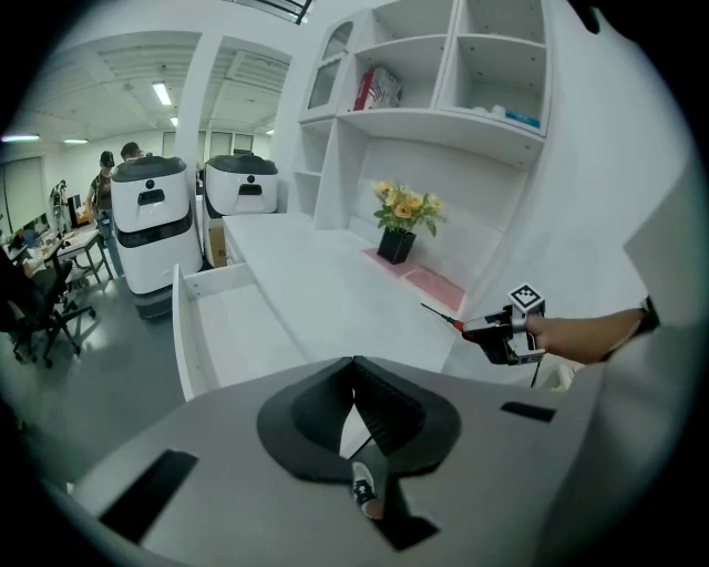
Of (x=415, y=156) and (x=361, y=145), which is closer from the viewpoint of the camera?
(x=415, y=156)

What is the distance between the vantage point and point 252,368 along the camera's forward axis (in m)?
0.316

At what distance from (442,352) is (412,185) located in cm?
65.7

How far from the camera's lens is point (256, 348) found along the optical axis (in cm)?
35.9

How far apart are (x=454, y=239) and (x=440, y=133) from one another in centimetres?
39.4

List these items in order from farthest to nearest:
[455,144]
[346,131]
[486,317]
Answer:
[346,131], [455,144], [486,317]

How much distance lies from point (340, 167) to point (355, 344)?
29.46 inches

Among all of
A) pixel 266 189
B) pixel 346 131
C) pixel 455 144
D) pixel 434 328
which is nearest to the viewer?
pixel 434 328

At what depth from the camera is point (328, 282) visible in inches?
17.42

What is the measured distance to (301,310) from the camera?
0.335 meters

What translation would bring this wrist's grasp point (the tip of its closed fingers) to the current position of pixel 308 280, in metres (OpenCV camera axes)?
(-0.126, -0.052, 0.318)

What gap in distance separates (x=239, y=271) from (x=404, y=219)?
54.1cm

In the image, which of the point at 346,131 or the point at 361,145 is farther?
the point at 361,145

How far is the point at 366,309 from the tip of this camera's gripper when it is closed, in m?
0.281

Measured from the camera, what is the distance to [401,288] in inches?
20.08

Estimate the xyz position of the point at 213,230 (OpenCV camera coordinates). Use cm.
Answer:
(-77.7, -27.4, 74.6)

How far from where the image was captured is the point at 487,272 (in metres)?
0.534

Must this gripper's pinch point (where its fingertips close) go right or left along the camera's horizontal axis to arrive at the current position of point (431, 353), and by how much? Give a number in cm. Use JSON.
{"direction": "right", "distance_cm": 15.6}

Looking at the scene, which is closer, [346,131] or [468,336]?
[468,336]

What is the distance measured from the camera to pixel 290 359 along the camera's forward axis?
1.195 ft

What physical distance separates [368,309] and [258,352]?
28.6cm

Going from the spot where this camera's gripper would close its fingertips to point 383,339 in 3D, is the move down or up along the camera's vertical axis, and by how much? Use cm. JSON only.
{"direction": "down", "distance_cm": 6.7}

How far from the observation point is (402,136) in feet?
1.893

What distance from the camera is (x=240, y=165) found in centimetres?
85.9

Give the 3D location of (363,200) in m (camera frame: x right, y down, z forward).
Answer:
(0.054, -0.418, 0.829)

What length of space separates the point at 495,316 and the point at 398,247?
1.246ft

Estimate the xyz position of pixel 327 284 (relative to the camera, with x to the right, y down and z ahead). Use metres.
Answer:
(-0.069, 0.010, 0.436)
